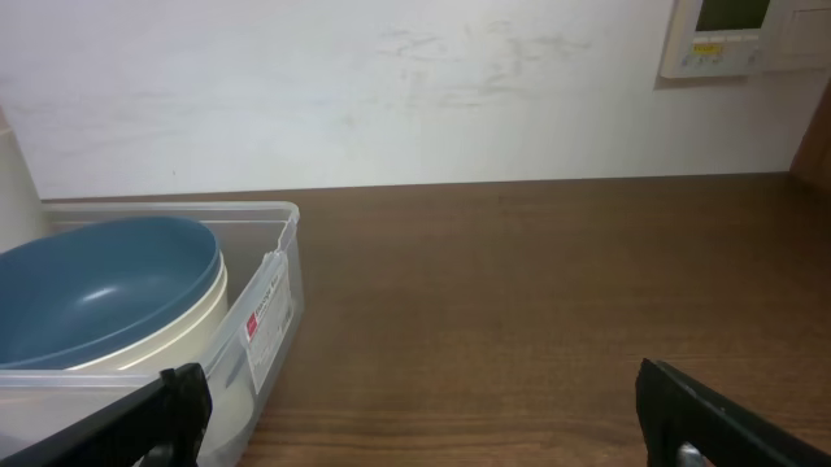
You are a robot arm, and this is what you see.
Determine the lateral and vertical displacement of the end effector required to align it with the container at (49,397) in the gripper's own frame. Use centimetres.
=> It's 17.0 cm to the left and 8.1 cm down in the gripper's frame.
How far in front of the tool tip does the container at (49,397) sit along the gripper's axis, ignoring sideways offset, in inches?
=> 2.9 in in the pointing direction.
